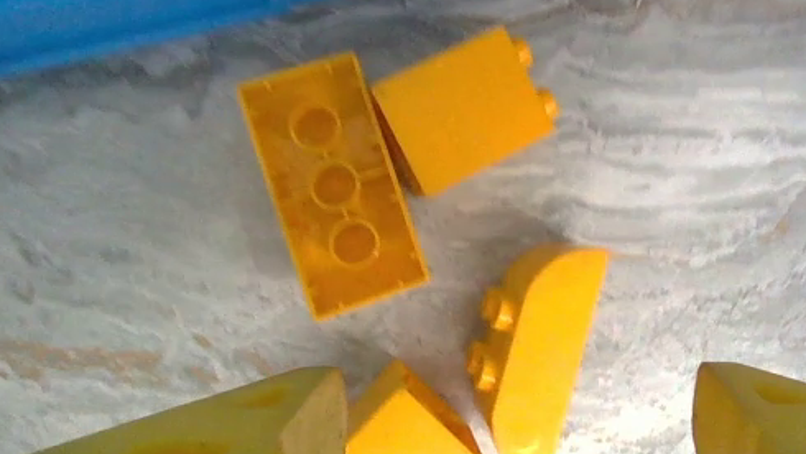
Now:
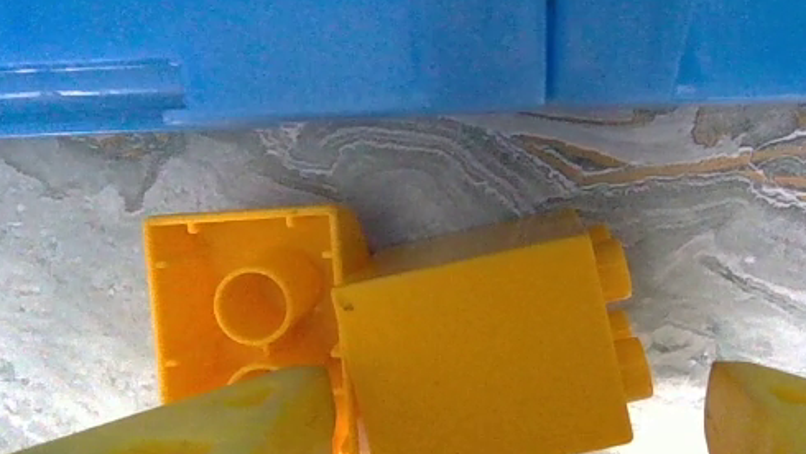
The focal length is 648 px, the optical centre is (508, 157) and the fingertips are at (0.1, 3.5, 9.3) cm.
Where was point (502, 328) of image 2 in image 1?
[473, 86]
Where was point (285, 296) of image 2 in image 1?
[334, 118]
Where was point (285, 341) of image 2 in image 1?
[340, 142]
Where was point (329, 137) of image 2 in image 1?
[320, 37]
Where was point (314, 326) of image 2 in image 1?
[355, 130]
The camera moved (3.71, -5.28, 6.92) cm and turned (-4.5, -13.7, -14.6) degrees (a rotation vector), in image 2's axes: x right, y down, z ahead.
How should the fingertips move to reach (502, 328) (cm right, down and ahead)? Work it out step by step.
In image 1: (473, 86)
Lens distortion: small
Without the rotation = (473, 86) rotated by (4.5, 13.7, 14.6) degrees = (655, 46)
Shift in y = 46 − 328 = -282 px
Pixels from centre = 46 − 157 = -111 px
Depth = (focal length × move down − pixels from centre × move ahead) ÷ shift = (648 × (-5.28) − (-111) × 6.92) ÷ (-282) = (-3421.44 − (-768.12)) ÷ (-282) = -2653.32 ÷ (-282) = 9.4 cm
Right of the camera = (x − centre x) × depth ÷ focal length = (502 − 508) × 9.4 ÷ 648 = -0.1 cm
Down from the camera = (y − centre y) × depth ÷ focal length = (328 − 157) × 9.4 ÷ 648 = 2.5 cm
Offset = (right, down, depth) − fingertips = (-0.1, 2.5, 9.4) − (0.1, 3.5, 9.3) = (-0.2, -1.0, 0.1) cm
Is that point where the fingertips would close? maybe
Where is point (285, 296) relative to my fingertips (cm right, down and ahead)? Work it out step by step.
In image 1: (334, 118)
Lens distortion: small
Without the rotation = (334, 118) rotated by (4.5, 13.7, 14.6) degrees = (512, 47)
Shift in y = 47 − 296 = -249 px
Pixels from centre = 47 − 157 = -110 px
Depth = (focal length × move down − pixels from centre × move ahead) ÷ shift = (648 × (-5.28) − (-110) × 6.92) ÷ (-249) = (-3421.44 − (-761.2)) ÷ (-249) = -2660.24 ÷ (-249) = 10.7 cm
Right of the camera = (x − centre x) × depth ÷ focal length = (285 − 508) × 10.7 ÷ 648 = -3.7 cm
Down from the camera = (y − centre y) × depth ÷ focal length = (296 − 157) × 10.7 ÷ 648 = 2.3 cm
Offset = (right, down, depth) − fingertips = (-3.7, 2.3, 10.7) − (0.1, 3.5, 9.3) = (-3.8, -1.2, 1.4) cm
Is that point where the fingertips would close? no
